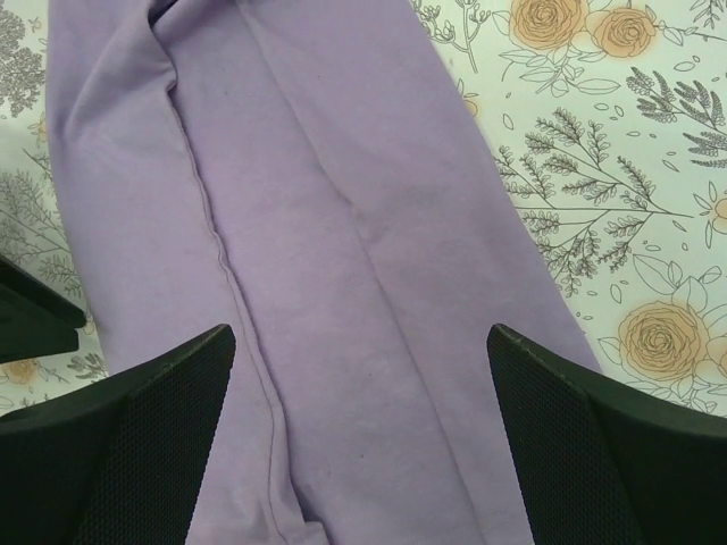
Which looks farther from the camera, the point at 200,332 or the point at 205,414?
the point at 200,332

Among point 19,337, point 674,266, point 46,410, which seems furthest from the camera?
point 19,337

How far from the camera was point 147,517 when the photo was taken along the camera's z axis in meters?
0.091

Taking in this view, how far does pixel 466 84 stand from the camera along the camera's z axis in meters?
0.248

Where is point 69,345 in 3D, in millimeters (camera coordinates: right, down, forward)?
(-172, 40, 259)

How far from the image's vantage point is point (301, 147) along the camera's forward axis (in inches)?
10.49

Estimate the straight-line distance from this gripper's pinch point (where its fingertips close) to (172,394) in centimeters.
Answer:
6.4

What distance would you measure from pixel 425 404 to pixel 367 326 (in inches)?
2.11

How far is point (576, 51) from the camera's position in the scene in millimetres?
235

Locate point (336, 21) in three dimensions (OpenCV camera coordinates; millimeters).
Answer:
(-16, -155, 268)

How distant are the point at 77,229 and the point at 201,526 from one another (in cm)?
21.0

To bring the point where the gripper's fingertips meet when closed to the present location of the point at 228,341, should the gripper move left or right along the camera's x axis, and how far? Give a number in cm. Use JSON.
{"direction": "left", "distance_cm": 4.3}

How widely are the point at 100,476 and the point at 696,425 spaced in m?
0.097

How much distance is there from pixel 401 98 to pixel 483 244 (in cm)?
9.7

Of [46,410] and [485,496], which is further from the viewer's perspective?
[485,496]

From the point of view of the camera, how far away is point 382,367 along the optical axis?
25.1 centimetres

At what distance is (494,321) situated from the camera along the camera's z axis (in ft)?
0.781

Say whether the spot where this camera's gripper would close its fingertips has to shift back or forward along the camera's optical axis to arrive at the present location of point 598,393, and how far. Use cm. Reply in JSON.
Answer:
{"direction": "back", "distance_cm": 6.1}

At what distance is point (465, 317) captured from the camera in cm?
24.2

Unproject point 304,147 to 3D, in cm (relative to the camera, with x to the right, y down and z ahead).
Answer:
(-3.5, -7.8, 26.7)

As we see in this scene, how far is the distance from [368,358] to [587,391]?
0.564ft

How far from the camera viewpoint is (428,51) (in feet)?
0.834

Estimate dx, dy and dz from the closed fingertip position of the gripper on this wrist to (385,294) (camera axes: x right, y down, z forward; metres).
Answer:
(0.014, -0.009, 0.104)

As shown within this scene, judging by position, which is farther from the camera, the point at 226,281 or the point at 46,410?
the point at 226,281

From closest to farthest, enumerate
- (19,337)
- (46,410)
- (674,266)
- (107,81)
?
(46,410) < (674,266) < (19,337) < (107,81)

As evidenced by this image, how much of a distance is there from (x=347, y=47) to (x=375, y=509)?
269mm

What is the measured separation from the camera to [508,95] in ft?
0.796
